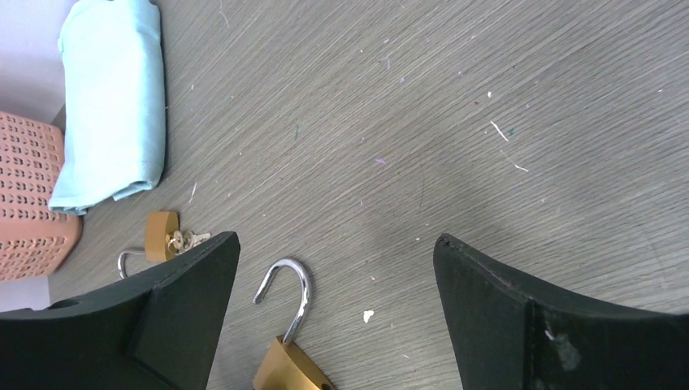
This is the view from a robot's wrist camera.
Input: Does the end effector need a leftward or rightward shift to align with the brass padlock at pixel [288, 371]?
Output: For the brass padlock at pixel [288, 371], it's left.
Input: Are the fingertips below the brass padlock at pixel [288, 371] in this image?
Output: No.
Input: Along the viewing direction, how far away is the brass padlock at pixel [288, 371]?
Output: 10.6 inches from the camera.
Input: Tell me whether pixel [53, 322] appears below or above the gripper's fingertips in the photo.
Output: In the photo, pixel [53, 322] is below the gripper's fingertips.
